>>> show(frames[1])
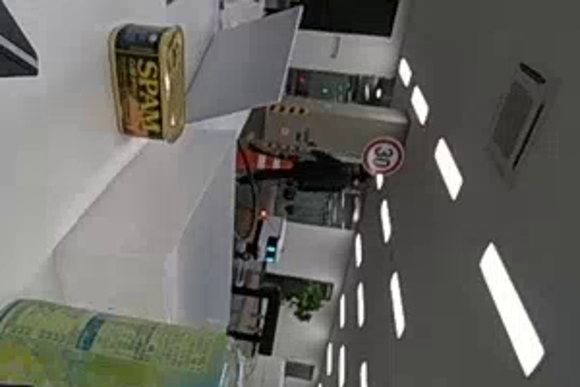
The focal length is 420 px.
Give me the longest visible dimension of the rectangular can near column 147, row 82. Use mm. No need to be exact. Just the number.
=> 94
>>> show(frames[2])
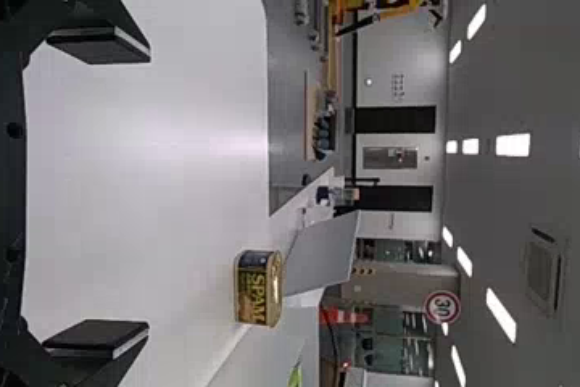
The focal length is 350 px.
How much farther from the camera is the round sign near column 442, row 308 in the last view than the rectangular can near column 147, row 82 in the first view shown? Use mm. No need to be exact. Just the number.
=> 4296
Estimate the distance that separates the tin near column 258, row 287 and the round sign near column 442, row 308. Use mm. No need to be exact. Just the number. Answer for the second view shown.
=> 4764
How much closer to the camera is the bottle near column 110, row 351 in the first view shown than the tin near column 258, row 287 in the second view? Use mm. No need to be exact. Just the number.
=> 204
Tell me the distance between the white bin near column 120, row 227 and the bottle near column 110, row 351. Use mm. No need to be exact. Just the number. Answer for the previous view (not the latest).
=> 116
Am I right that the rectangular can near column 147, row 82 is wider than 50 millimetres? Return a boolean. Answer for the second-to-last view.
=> true
